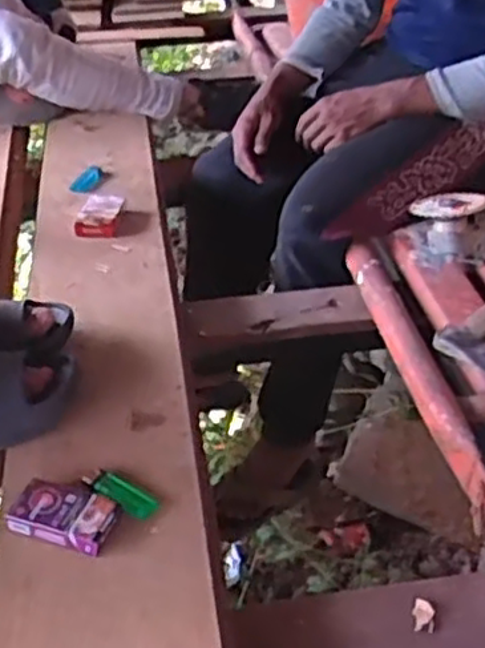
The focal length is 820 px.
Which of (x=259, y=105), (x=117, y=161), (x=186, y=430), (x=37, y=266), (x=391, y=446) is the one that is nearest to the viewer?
(x=186, y=430)

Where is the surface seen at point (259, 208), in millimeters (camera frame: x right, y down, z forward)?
(30, -205, 1456)

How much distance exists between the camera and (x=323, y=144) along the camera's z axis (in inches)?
49.52

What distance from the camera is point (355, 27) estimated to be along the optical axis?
1.410 meters

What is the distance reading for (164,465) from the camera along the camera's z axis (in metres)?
0.820

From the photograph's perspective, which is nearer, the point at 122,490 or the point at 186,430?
the point at 122,490

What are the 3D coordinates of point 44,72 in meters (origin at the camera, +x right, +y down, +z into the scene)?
(-0.356, -0.451, 1.460)

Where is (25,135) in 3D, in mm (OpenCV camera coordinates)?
(-392, -341, 1470)

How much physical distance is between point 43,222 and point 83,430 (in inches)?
18.39

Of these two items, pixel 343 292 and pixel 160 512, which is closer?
pixel 160 512

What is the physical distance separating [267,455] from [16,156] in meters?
0.678

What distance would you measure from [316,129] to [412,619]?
767mm

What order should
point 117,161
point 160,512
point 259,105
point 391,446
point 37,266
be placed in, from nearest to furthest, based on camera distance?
point 160,512
point 37,266
point 259,105
point 117,161
point 391,446

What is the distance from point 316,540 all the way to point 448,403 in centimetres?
116.2

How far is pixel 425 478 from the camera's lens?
191.5 centimetres

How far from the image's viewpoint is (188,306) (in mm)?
1116

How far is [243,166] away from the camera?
129.6cm

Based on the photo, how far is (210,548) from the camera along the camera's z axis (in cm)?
72.8

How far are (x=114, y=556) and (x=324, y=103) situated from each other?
77.6 centimetres

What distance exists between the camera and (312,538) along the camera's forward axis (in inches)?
77.30

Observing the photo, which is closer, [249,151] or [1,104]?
[249,151]

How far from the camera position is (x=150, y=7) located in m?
2.180

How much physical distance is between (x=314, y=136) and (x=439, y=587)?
74.6cm
